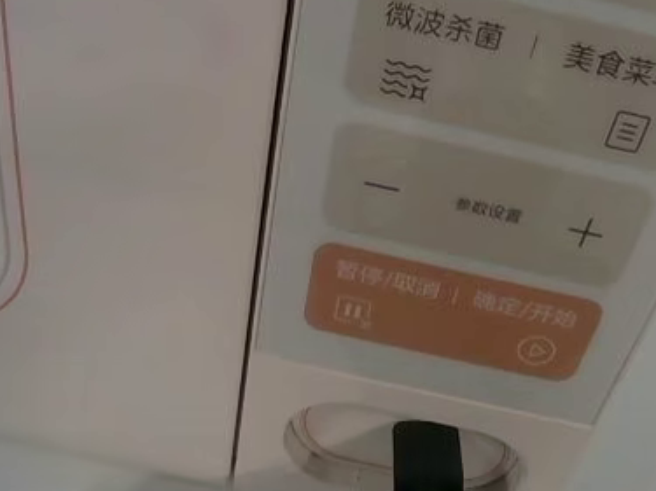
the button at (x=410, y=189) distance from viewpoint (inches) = 5
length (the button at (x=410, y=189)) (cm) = 6
